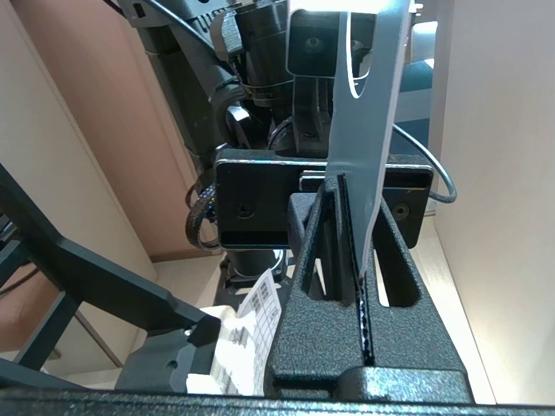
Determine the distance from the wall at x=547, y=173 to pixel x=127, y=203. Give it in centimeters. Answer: 145.7 cm.
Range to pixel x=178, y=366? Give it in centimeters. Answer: 26.3 cm.
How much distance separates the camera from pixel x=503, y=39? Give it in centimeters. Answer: 67.8 cm.
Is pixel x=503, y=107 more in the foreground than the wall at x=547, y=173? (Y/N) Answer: N.
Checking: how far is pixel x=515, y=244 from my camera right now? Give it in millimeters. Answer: 715 mm.
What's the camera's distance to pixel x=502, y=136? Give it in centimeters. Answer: 72.8 cm.
